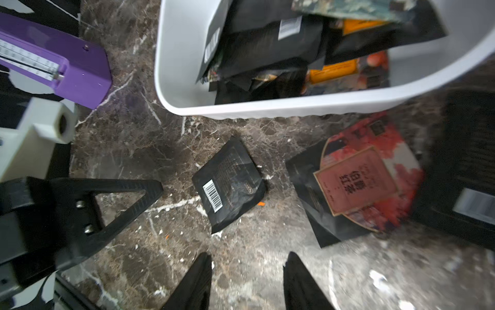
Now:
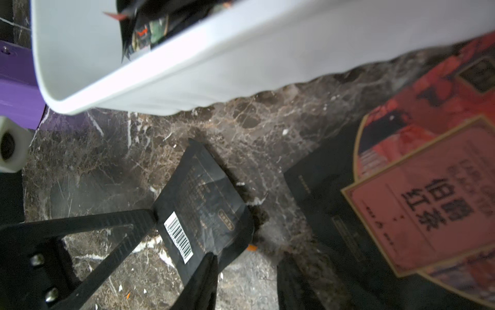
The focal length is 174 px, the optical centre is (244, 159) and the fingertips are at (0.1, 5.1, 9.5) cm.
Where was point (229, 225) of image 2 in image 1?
[250, 190]
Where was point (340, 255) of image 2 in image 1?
[310, 206]
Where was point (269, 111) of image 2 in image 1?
[281, 127]
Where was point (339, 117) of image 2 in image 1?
[317, 136]
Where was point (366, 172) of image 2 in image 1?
[326, 165]
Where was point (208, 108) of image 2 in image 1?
[245, 119]
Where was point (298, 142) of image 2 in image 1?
[295, 146]
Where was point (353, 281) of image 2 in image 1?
[314, 219]
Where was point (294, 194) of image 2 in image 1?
[290, 174]
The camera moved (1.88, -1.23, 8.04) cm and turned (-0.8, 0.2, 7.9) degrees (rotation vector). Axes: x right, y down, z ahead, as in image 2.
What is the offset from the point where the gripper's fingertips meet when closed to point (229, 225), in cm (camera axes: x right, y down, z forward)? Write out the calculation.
In image 1: (250, 190)
Lens distortion: small
With the camera's turn undone = (250, 190) rotated by (0.8, -0.2, -7.9) degrees = (253, 186)
Shift in y = 186 − 225 = -39 px
Pixels from centre = 186 − 159 = 27 px
Depth = (focal length × move down − pixels from centre × move ahead) ÷ shift = (174 × (-1.23) − 27 × 8.04) ÷ (-39) = (-214.02 − 217.08) ÷ (-39) = -431.1 ÷ (-39) = 11.1 cm
Right of the camera ≈ -0.9 cm
Down from the camera ≈ 4.0 cm
Offset = (right, down, depth) − fingertips = (-0.9, 4.0, 11.1) − (0.1, 5.1, 9.5) = (-1.0, -1.1, 1.6) cm
Between the fingers? no
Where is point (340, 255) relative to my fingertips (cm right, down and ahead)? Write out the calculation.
In image 1: (310, 206)
Lens distortion: small
With the camera's turn undone = (310, 206) rotated by (0.8, -0.2, -7.9) degrees = (315, 194)
Shift in y = 194 − 255 = -61 px
Pixels from centre = 194 − 159 = 35 px
Depth = (focal length × move down − pixels from centre × move ahead) ÷ shift = (174 × (-1.23) − 35 × 8.04) ÷ (-61) = (-214.02 − 281.4) ÷ (-61) = -495.42 ÷ (-61) = 8.1 cm
Right of the camera ≈ 4.5 cm
Down from the camera ≈ 4.2 cm
Offset = (right, down, depth) − fingertips = (4.5, 4.2, 8.1) − (0.1, 5.1, 9.5) = (4.4, -0.9, -1.4) cm
Between the fingers? maybe
